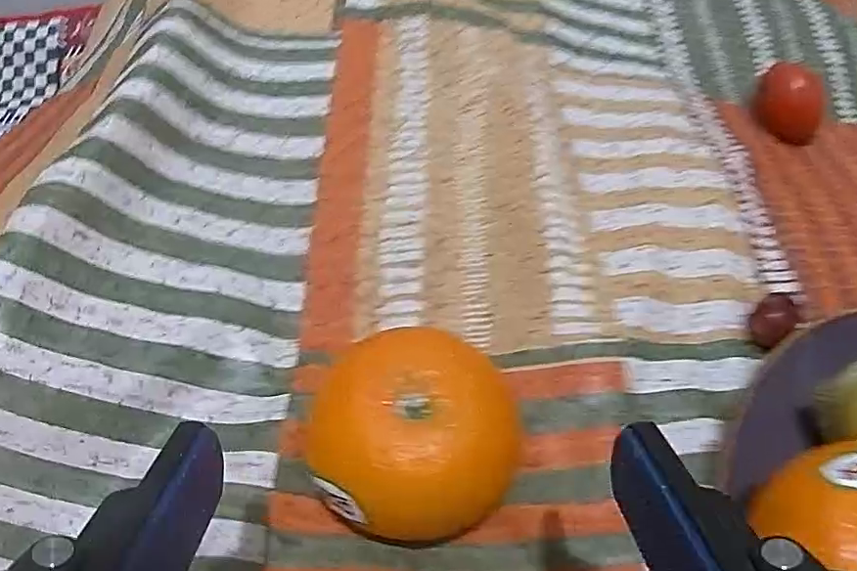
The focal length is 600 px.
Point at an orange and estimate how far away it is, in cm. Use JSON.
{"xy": [412, 433], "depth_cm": 15.3}
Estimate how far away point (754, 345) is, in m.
0.206
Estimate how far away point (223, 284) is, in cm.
21.9
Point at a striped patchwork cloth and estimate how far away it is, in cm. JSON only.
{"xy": [184, 266], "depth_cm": 21.6}
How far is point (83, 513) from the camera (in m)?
0.163
